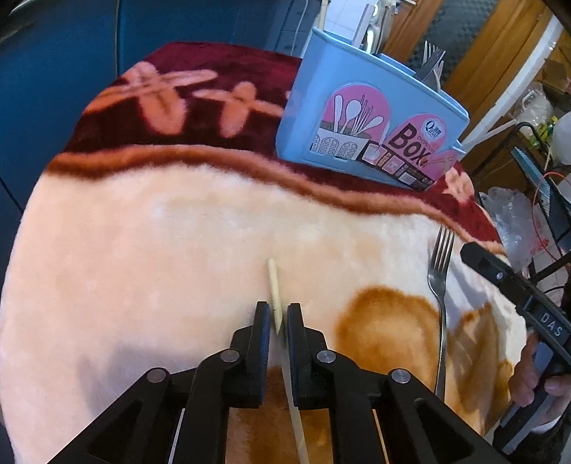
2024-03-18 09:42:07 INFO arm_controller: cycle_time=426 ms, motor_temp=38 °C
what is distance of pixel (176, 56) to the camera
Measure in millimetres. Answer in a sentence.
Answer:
From where the picture was taken, pixel (176, 56) is about 257 mm away.
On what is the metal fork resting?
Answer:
The metal fork is resting on the patterned fleecy fabric.
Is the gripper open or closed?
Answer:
Almost fully closed.
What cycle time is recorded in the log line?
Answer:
426 ms
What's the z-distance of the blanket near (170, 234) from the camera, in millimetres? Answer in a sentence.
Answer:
The blanket near (170, 234) appears at a camera distance of 126 mm.
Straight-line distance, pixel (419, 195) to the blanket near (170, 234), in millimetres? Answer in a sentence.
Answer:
distance from pixel (419, 195) to the blanket near (170, 234) is roughly 242 mm
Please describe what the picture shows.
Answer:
The picture shows a black gripper above a cream, brown and dark red fabric, on which there are a slender pale stick, a metal fork and a blue container holding utensils.
